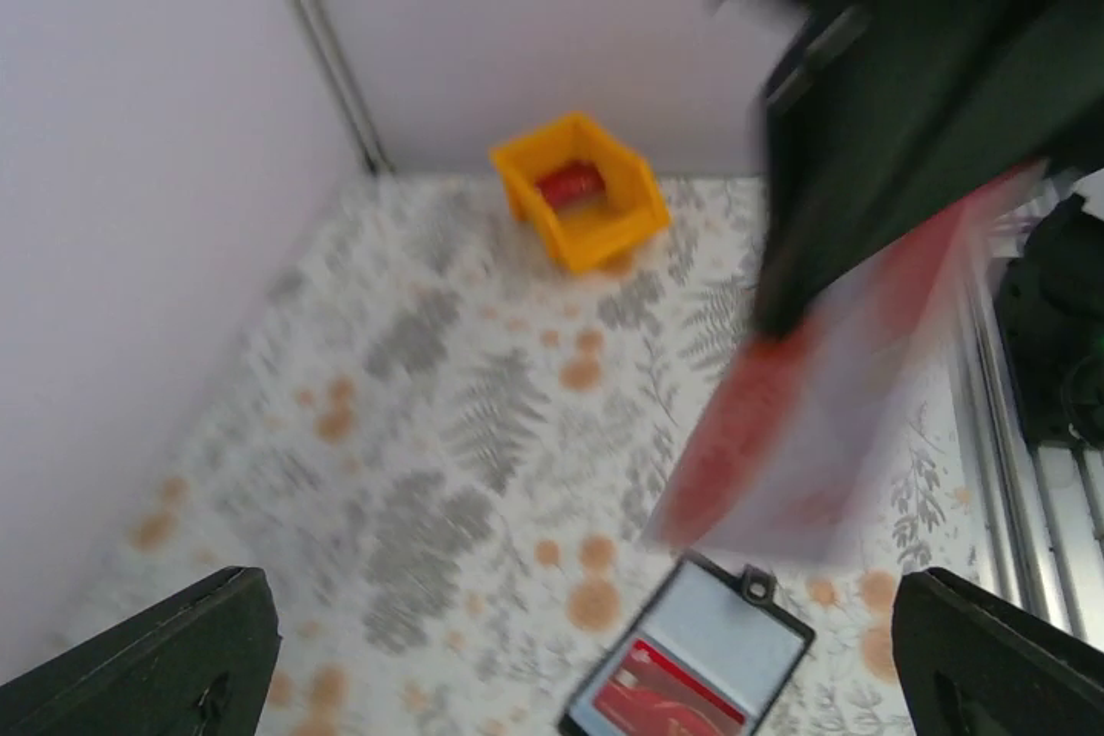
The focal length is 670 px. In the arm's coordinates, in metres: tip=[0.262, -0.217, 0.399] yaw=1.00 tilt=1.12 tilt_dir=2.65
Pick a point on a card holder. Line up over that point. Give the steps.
Card holder: pixel (690, 675)
Going straight down, the gripper lands: below the image
Error right in the image ≈ 0.005 m
Error up in the image ≈ 0.085 m
Image right, in the arm's axes = (cos(yaw), sin(yaw)) = (cos(1.00), sin(1.00)) = (0.540, 0.841)
Image up, in the arm's axes = (-sin(yaw), cos(yaw)) = (-0.841, 0.540)
Move = error right · image right + error up · image up = 0.005 · (0.540, 0.841) + 0.085 · (-0.841, 0.540) = (-0.069, 0.050) m
New position = tip + move = (0.262, -0.217) + (-0.069, 0.050) = (0.193, -0.167) m
Length of the move = √((-0.069)² + 0.050²) = 0.085 m
Lined up before the move (within 0.02 m)? 0.085 ≥ 0.02, so no
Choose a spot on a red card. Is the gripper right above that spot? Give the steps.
Red card: pixel (658, 704)
Going straight down, the gripper lands: below the image
Error right in the image ≈ -0.019 m
Error up in the image ≈ 0.068 m
Image right, in the arm's axes = (cos(yaw), sin(yaw)) = (cos(1.00), sin(1.00)) = (0.540, 0.841)
Image up, in the arm's axes = (-sin(yaw), cos(yaw)) = (-0.841, 0.540)
Move = error right · image right + error up · image up = -0.019 · (0.540, 0.841) + 0.068 · (-0.841, 0.540) = (-0.067, 0.021) m
New position = tip + move = (0.262, -0.217) + (-0.067, 0.021) = (0.195, -0.196) m
Length of the move = √((-0.067)² + 0.021²) = 0.070 m
Lined up (within 0.02 m)? 0.070 ≥ 0.02, so no
